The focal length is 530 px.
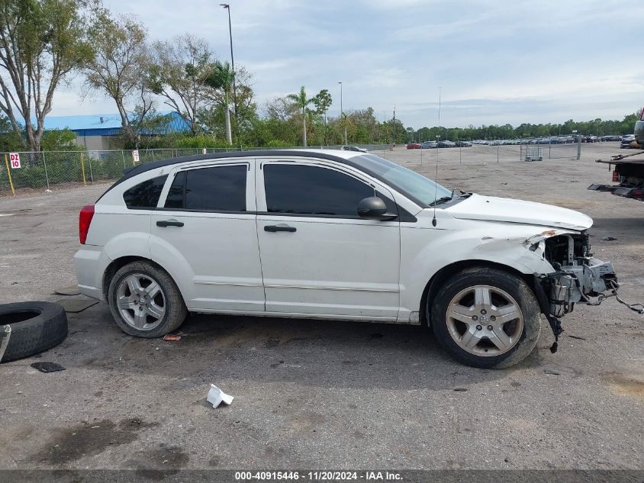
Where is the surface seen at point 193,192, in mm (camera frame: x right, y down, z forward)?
(-1218, -463, 5044)

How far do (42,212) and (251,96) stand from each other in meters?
46.8

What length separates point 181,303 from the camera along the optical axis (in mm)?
5122

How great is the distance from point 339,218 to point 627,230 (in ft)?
26.1

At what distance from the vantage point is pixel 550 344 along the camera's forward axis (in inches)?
186

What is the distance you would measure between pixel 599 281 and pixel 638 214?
9.07 m

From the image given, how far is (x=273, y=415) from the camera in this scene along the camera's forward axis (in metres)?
3.71

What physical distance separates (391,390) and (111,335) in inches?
118

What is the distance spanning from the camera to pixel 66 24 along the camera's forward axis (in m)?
29.3

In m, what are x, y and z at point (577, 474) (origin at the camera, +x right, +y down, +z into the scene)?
(1.42, 1.29, 2.96)

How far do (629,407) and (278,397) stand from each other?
96.1 inches

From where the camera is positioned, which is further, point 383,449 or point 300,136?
point 300,136

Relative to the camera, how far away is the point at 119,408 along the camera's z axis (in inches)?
153

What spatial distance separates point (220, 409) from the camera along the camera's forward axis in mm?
3819

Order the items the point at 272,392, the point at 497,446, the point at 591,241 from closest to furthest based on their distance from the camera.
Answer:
the point at 497,446, the point at 272,392, the point at 591,241

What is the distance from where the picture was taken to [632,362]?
14.2ft

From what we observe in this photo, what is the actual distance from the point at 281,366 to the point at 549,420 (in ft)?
6.86

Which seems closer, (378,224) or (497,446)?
(497,446)

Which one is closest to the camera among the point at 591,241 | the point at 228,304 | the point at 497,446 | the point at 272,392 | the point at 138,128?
the point at 497,446

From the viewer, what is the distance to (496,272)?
419 centimetres

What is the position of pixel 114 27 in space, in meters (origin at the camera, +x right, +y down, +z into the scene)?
(-16.52, -17.10, 42.45)

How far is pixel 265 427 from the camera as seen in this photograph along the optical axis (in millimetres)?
3547

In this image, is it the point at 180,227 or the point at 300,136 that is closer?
the point at 180,227
